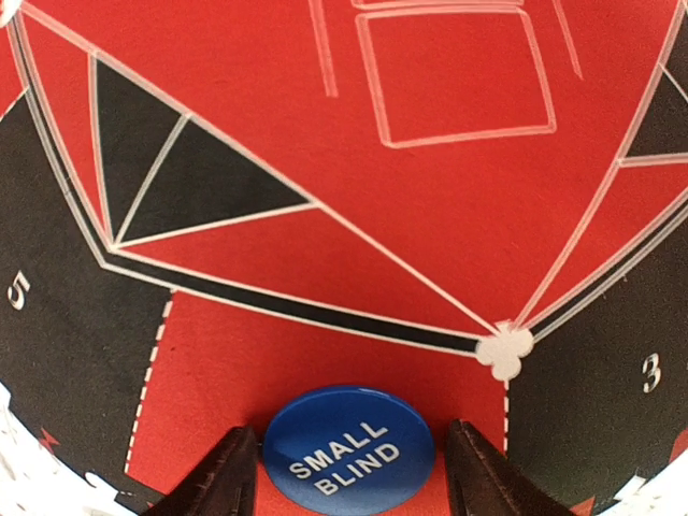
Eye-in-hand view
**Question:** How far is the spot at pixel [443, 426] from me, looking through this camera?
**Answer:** roughly 9.3 centimeters

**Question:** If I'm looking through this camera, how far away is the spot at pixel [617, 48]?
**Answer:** roughly 7.6 centimeters

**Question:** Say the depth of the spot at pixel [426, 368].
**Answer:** roughly 9.1 centimeters

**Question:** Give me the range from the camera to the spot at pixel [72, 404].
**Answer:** roughly 9.6 centimeters

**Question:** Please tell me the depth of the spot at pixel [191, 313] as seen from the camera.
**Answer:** roughly 8.9 centimeters

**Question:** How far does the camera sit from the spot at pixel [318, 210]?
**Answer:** roughly 8.5 centimeters

